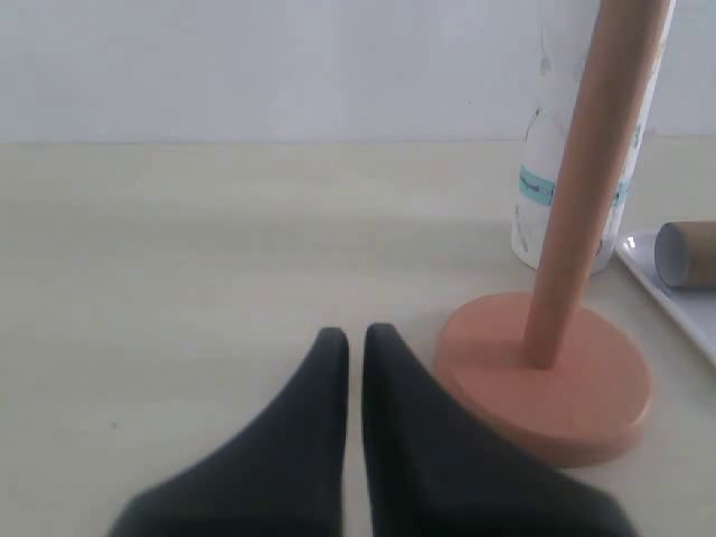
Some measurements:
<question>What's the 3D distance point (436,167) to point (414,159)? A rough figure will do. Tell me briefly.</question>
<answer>roughly 32 mm</answer>
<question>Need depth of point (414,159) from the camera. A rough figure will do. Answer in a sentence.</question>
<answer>The depth is 640 mm.</answer>
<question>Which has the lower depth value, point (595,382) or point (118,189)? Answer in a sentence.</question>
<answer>The closer one is point (595,382).</answer>
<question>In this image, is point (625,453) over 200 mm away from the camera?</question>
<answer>Yes</answer>
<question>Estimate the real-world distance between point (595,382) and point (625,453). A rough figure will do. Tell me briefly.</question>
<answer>Best guess: 40 mm.</answer>
